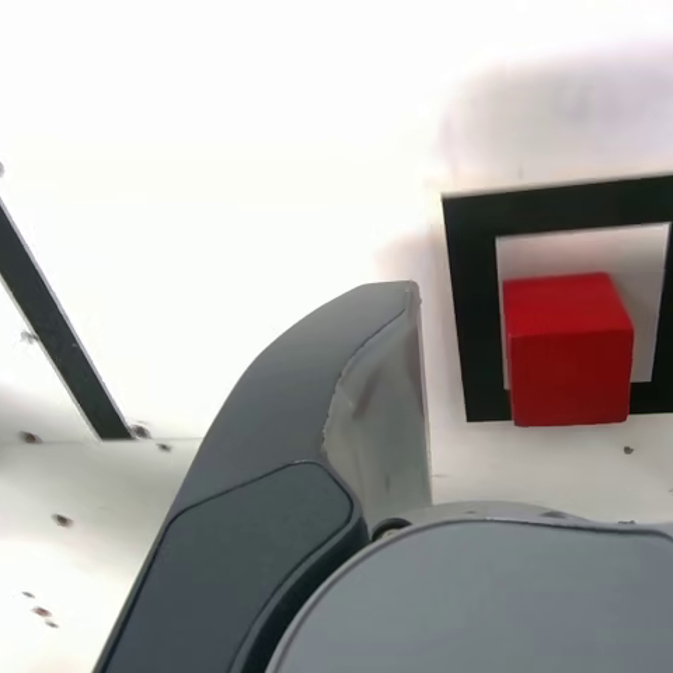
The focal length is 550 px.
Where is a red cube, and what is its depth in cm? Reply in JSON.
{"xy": [568, 348], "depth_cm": 18.0}
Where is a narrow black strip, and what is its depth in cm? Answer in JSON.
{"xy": [39, 316], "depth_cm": 24.0}
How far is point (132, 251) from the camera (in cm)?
21.8
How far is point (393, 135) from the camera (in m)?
0.18
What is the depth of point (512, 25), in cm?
16.4
